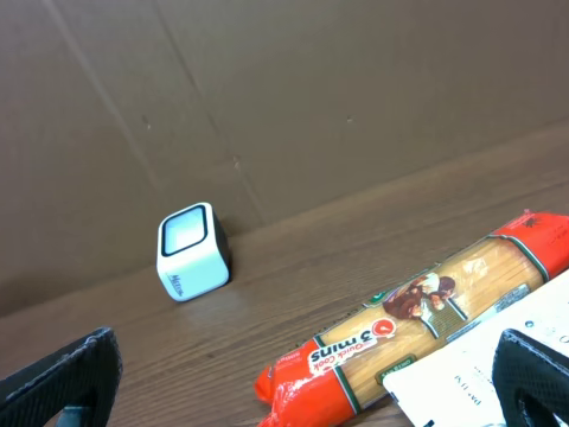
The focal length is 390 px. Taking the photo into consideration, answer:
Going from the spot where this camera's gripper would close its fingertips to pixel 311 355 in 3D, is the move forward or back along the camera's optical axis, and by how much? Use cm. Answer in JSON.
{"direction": "forward", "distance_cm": 20.3}

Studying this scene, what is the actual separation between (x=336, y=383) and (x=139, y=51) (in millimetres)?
528

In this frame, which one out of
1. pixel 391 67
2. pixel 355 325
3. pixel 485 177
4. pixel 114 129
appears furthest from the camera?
pixel 114 129

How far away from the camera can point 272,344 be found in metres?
0.393

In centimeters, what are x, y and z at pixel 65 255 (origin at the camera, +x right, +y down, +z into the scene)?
(-41.1, 7.9, 74.5)

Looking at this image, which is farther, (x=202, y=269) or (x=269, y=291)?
(x=202, y=269)

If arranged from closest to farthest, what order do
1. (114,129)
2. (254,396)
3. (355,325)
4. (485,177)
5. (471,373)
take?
1. (471,373)
2. (355,325)
3. (254,396)
4. (485,177)
5. (114,129)

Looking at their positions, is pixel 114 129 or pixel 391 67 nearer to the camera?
pixel 391 67

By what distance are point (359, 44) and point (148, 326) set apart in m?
0.485

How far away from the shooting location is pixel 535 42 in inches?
20.04

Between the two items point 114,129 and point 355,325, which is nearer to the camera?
point 355,325

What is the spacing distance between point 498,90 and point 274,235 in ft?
1.309

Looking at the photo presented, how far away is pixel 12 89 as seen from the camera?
2.021 feet

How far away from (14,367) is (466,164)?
733 millimetres

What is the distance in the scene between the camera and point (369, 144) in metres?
0.595

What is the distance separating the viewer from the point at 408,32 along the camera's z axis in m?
0.521

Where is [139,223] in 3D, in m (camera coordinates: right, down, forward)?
(-0.257, 0.018, 0.698)

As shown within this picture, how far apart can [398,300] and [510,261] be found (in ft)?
0.316

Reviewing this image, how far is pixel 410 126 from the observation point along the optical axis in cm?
57.7

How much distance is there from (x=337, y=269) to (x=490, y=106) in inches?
13.57

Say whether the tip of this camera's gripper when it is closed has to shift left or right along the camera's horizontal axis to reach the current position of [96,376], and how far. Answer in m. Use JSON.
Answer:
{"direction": "left", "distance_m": 0.047}

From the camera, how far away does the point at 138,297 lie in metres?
0.625

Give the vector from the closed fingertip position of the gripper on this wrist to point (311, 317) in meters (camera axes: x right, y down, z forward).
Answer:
(0.024, 0.075, 0.310)

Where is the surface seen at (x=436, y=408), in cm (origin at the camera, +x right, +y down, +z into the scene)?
(9.6, 12.2, 23.5)

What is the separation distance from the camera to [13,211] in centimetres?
71.5

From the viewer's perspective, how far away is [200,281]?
0.538 meters

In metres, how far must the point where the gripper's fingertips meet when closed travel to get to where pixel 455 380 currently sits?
0.195
